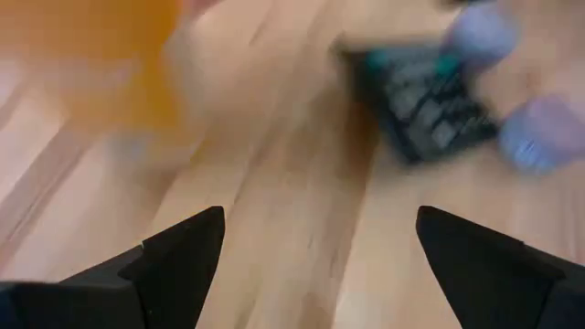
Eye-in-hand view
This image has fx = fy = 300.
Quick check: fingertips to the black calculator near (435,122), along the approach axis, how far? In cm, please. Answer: 15.6 cm
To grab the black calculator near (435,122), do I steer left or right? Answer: Right
